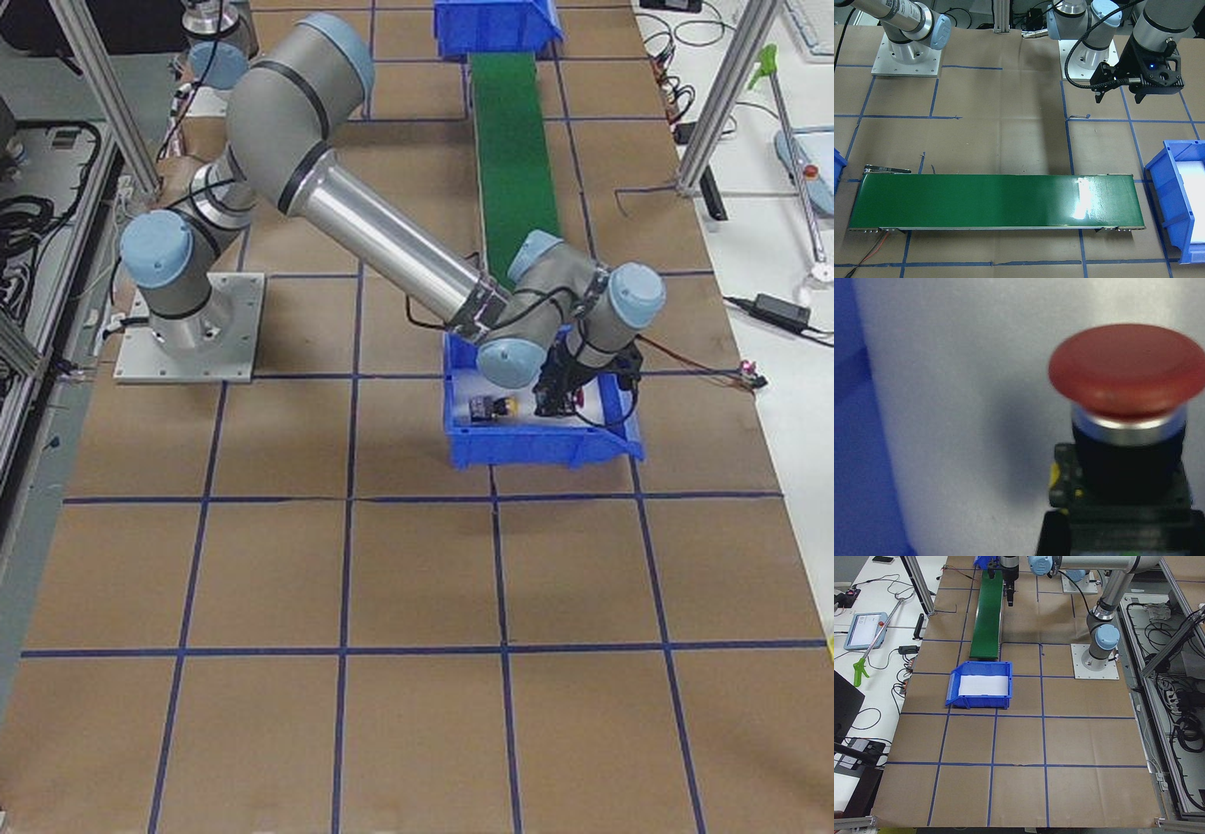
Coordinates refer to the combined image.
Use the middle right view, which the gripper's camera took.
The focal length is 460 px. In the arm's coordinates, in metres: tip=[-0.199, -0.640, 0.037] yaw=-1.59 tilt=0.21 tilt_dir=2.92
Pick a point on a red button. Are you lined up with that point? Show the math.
Red button: pixel (1128, 367)
Where the gripper would land: (1123, 538)
Offset right in the picture: about 0.001 m
Offset up in the picture: about 0.067 m
Picture right, in the arm's axes = (cos(yaw), sin(yaw)) = (cos(-1.59), sin(-1.59)) = (-0.019, -1.000)
Picture up, in the arm's axes = (-sin(yaw), cos(yaw)) = (1.000, -0.019)
Move = offset right * picture right + offset up * picture up = 0.001 * (-0.019, -1.000) + 0.067 * (1.000, -0.019) = (0.067, -0.002) m
Goal = tip + move = (-0.199, -0.640) + (0.067, -0.002) = (-0.132, -0.642) m
Distance to move = sqrt(0.067^2 + (-0.002)^2) = 0.067 m
Lined up (within 0.02 m)? 0.067 >= 0.02, so no
